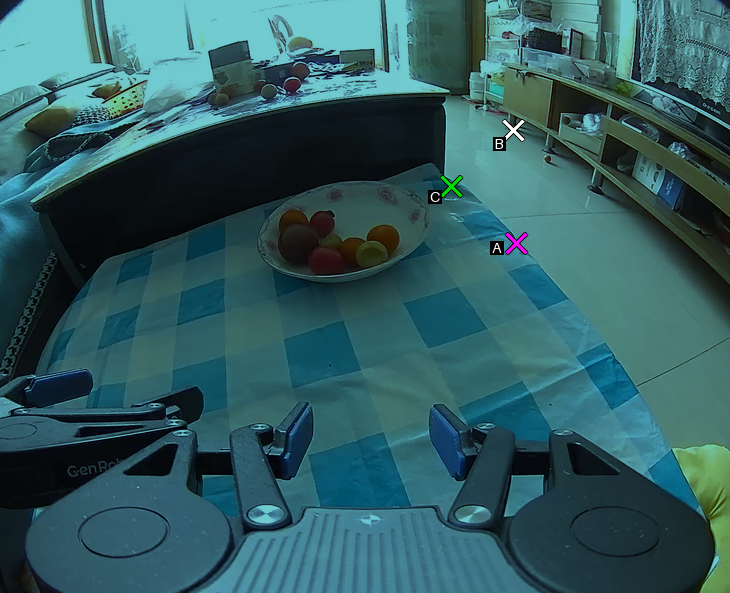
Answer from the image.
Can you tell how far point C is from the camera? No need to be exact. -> 18 inches
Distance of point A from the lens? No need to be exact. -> 14 inches
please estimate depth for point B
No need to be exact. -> 66 inches
